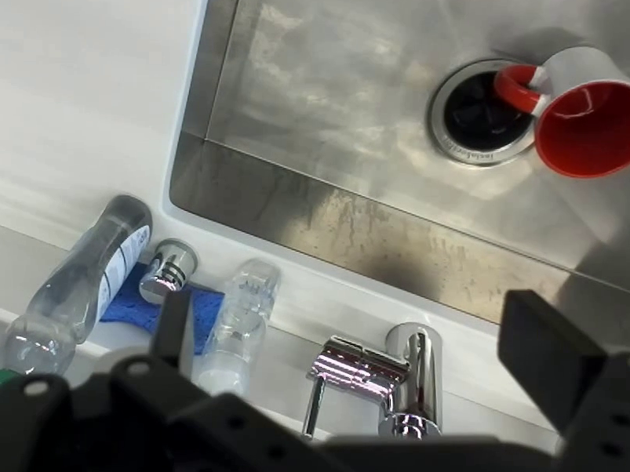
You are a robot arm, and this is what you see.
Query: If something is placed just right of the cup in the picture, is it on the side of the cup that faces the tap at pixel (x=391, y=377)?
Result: no
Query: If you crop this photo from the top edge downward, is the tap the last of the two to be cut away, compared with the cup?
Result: yes
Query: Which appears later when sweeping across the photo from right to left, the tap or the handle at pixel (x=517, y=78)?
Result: the tap
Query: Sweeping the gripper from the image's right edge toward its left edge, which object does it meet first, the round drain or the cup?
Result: the cup
